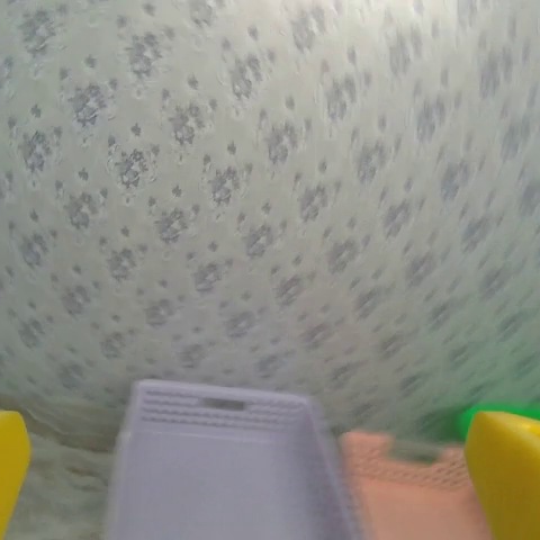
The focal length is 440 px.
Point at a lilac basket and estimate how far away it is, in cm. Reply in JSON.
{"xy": [223, 464], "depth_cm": 59.0}
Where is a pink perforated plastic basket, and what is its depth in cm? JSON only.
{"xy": [410, 500], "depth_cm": 59.3}
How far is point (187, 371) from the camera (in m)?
0.671
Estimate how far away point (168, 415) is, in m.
0.626
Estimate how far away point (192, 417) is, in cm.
63.0
